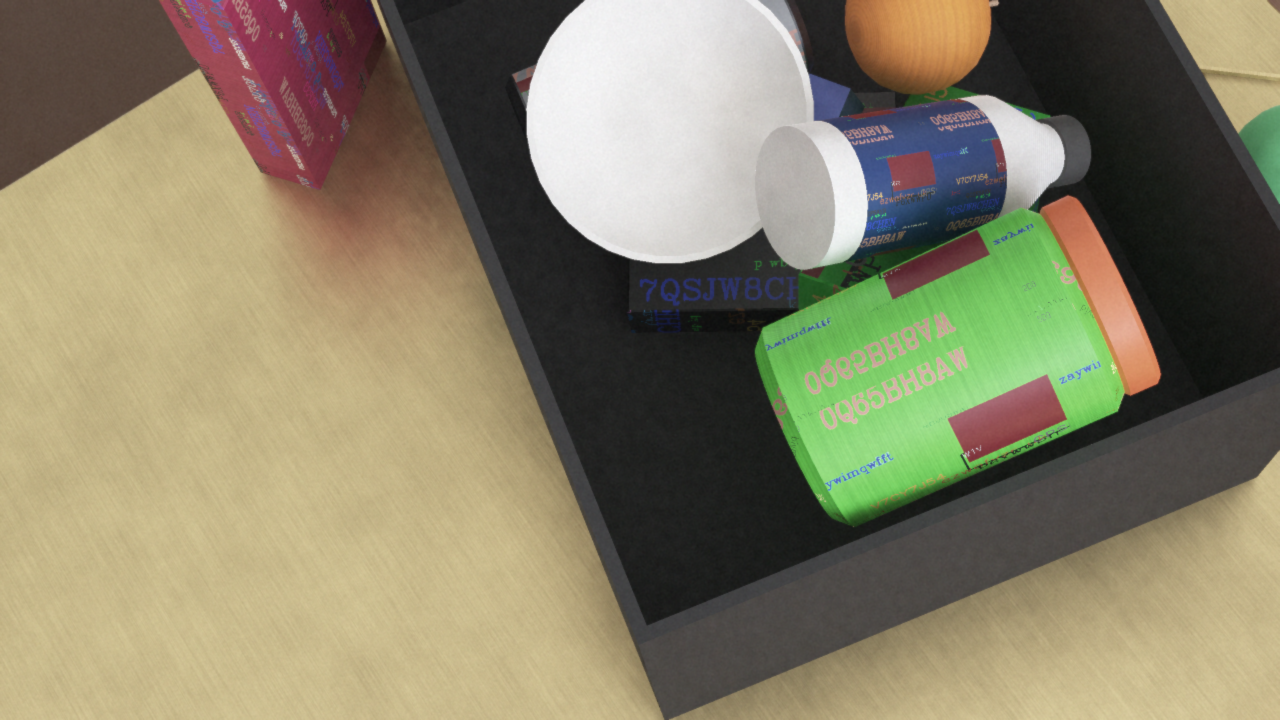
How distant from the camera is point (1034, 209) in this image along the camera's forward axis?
2.865ft

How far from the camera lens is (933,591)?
810 millimetres

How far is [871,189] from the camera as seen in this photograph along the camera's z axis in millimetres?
716

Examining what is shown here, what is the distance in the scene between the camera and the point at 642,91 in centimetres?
80.9

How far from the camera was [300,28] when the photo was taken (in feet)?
2.845

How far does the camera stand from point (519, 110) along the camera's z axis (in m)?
0.817

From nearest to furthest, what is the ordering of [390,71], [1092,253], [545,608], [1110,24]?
[1092,253]
[1110,24]
[545,608]
[390,71]

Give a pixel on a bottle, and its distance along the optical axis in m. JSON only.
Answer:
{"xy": [907, 176], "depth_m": 0.724}

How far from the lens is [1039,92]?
933 millimetres

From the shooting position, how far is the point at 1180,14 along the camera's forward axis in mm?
952

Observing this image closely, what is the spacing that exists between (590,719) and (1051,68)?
0.386 m

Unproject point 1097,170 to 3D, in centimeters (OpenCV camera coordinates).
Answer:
(22.3, -9.2, 89.5)

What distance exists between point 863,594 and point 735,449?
0.143 meters

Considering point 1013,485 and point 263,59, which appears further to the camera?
point 263,59

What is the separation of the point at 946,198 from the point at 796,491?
0.194 m

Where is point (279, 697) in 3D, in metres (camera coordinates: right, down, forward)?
(-0.168, 0.158, 0.859)

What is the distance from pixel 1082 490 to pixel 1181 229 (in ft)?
0.496

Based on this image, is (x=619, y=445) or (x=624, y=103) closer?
(x=624, y=103)
